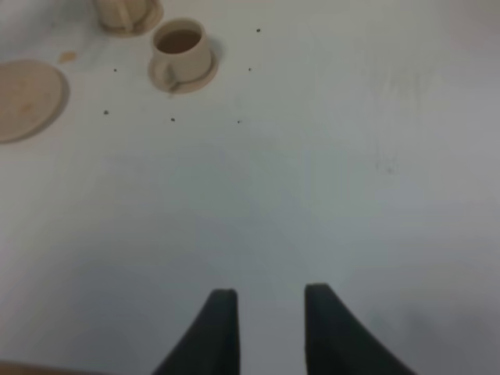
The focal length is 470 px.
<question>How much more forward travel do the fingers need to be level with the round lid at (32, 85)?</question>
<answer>approximately 0.388 meters</answer>
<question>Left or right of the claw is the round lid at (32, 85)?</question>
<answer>left</answer>
